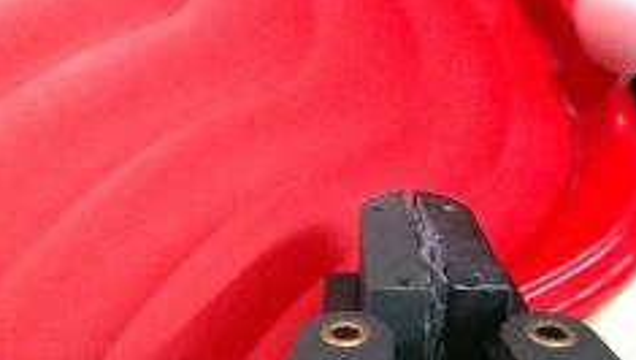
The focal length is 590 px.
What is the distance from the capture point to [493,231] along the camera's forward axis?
13.9 centimetres

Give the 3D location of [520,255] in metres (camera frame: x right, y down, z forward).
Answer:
(0.048, 0.018, 0.135)

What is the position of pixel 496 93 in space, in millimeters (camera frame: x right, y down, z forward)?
(48, -23, 158)

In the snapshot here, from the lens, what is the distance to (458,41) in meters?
0.159

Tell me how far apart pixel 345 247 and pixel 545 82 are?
0.088 m

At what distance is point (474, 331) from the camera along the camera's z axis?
0.076m

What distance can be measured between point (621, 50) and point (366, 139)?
7.2cm

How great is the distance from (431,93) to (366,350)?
0.317 ft

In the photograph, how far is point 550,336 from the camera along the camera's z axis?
70mm

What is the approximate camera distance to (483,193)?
5.67 inches

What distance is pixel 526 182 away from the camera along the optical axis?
5.89 inches

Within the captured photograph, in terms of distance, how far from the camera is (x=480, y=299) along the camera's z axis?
7.5 cm

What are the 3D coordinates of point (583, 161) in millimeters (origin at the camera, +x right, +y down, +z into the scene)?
(73, -5, 158)

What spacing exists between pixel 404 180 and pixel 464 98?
32 millimetres

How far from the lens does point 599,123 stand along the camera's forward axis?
0.161m

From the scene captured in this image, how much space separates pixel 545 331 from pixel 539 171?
9.1 centimetres

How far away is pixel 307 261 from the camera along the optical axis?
0.398 feet
